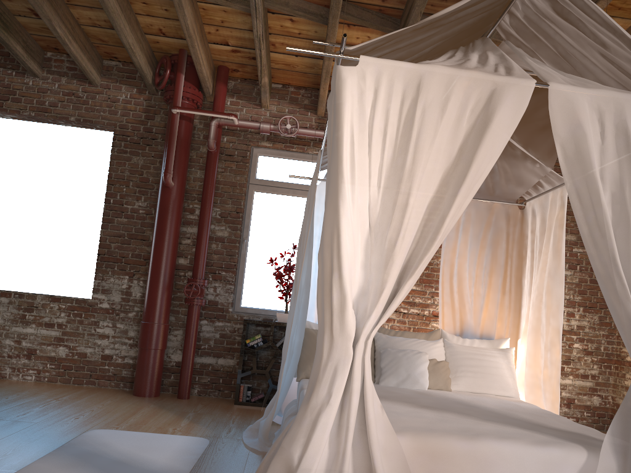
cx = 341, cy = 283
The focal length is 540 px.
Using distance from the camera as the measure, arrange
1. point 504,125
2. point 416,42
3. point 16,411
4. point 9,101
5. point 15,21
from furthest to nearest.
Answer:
point 9,101 → point 15,21 → point 16,411 → point 416,42 → point 504,125

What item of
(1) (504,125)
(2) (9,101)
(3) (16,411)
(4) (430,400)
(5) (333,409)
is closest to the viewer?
(5) (333,409)

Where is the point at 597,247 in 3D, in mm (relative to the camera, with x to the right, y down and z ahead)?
(1132, -158, 2415)

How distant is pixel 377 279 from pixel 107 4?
3.46m

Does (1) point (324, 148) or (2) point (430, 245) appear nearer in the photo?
(2) point (430, 245)

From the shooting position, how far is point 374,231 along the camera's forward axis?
2346 millimetres

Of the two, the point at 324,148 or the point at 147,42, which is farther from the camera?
the point at 147,42

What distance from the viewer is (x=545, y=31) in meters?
2.78

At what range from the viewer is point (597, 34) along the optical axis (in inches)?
102

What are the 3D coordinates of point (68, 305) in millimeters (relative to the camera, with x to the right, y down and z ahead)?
(-2787, 227, 5520)

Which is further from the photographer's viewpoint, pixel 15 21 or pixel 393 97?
pixel 15 21

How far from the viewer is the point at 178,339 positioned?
221 inches

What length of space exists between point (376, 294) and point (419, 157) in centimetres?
60

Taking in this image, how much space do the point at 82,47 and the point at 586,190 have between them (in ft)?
15.9

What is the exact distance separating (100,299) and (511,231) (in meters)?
4.07

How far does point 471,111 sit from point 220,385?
414cm

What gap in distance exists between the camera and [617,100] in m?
2.40

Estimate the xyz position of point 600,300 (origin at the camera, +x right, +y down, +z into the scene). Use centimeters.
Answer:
(287, 19, 605)

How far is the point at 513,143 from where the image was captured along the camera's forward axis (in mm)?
3883

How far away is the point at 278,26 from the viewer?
187 inches

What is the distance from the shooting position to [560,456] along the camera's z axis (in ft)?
8.09

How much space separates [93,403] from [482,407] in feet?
11.0

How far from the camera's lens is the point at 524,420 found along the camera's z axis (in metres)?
3.11
